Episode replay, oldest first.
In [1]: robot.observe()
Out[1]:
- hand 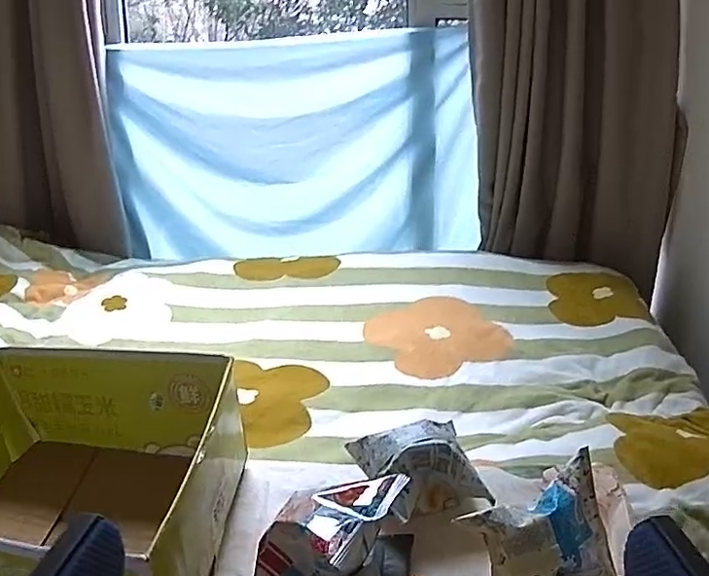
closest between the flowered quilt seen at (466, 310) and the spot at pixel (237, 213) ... the flowered quilt seen at (466, 310)
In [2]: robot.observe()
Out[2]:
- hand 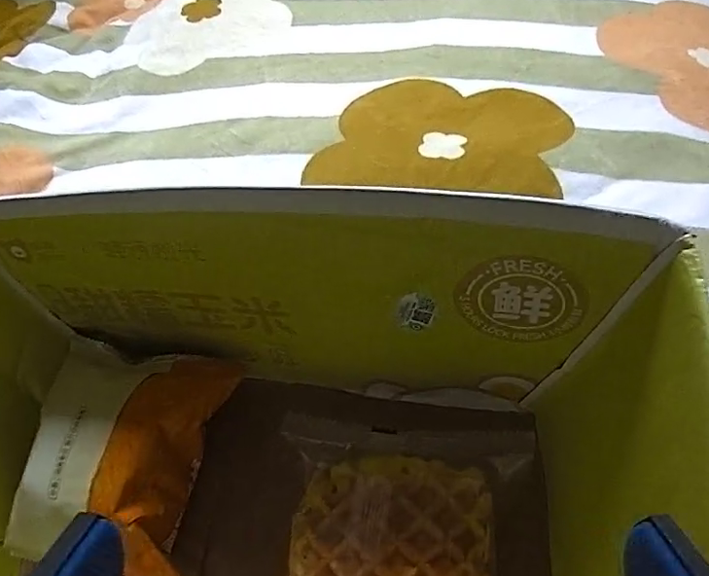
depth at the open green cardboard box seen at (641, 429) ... 0.17m
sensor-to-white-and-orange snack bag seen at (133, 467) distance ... 0.22m
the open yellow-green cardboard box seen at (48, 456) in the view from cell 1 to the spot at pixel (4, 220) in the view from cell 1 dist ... 1.34m
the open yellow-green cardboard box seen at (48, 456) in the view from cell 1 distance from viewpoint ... 0.58m
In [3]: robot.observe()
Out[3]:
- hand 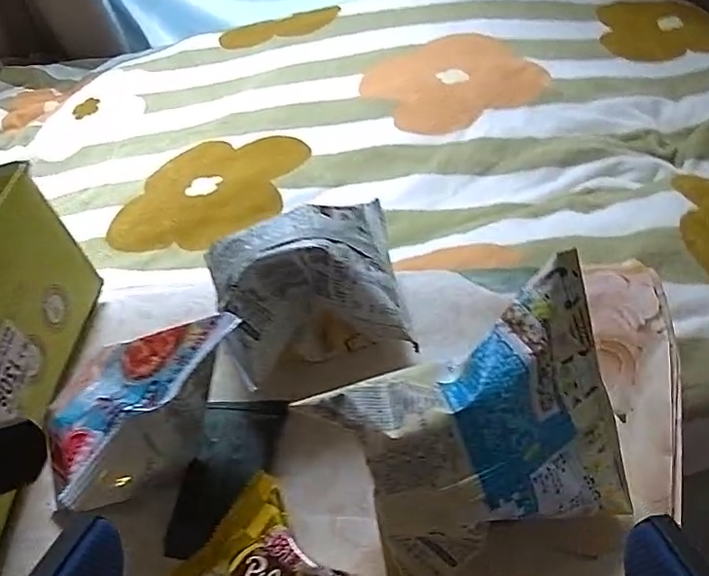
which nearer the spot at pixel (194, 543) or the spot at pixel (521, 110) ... the spot at pixel (194, 543)
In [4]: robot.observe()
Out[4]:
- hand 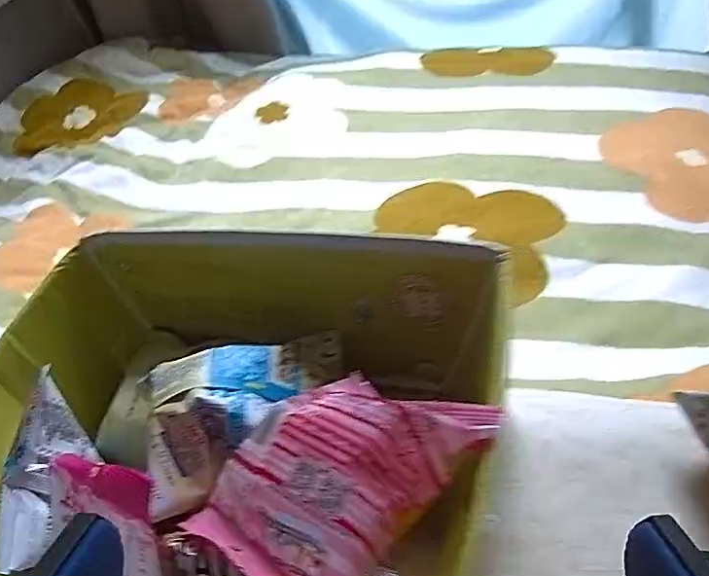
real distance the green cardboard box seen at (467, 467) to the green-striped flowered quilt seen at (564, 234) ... 0.56m
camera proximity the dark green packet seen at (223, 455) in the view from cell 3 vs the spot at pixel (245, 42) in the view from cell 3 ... the dark green packet seen at (223, 455) in the view from cell 3
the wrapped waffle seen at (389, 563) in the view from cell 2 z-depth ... 0.20m
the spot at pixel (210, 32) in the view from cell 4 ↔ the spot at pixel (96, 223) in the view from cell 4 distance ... 0.77m
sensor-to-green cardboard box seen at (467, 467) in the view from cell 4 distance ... 0.23m
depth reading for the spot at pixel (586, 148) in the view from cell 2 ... 0.58m
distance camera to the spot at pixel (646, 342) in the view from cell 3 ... 0.28m
